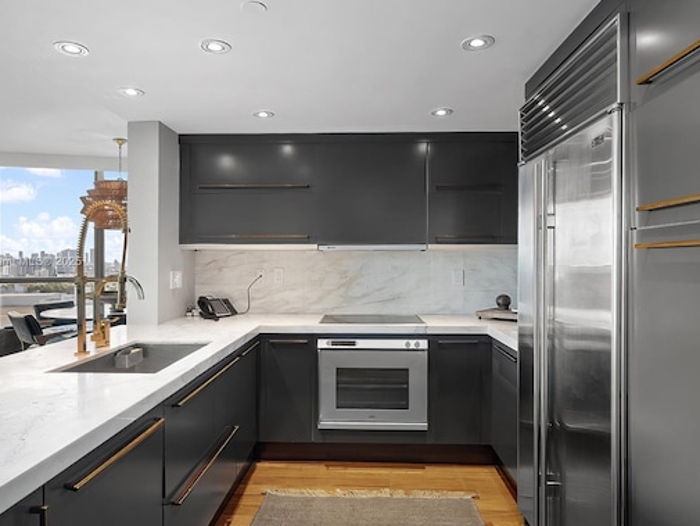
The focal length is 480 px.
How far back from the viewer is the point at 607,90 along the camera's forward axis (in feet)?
5.11

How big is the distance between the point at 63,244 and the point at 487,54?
5.17 metres

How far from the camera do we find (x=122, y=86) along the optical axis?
2.53 metres

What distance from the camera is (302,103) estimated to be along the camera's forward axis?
280 cm

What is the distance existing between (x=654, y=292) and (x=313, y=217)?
2.44 m

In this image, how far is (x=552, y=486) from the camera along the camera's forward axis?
2.00 meters

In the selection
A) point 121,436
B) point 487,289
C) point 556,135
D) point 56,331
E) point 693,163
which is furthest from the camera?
point 56,331

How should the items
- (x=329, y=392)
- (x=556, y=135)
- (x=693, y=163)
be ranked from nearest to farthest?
(x=693, y=163) < (x=556, y=135) < (x=329, y=392)

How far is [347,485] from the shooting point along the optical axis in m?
2.90

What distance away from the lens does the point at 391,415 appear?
10.3 feet

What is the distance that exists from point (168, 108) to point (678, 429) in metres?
2.91

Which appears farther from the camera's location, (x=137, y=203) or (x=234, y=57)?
(x=137, y=203)

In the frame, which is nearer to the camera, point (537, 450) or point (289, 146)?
point (537, 450)

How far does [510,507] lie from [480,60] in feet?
7.72

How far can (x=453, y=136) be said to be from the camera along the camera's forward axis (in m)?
3.41

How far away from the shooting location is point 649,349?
1.34m

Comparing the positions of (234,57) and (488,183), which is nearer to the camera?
(234,57)

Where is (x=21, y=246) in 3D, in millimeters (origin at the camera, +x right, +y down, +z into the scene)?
(-3688, -187, 5322)

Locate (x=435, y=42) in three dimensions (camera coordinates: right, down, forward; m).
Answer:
(0.36, -0.93, 2.02)

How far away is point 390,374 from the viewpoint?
3147 millimetres

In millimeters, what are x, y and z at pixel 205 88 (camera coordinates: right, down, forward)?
(-772, -935, 2542)

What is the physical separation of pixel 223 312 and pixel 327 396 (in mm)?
1031

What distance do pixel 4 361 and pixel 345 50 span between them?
1.93 metres
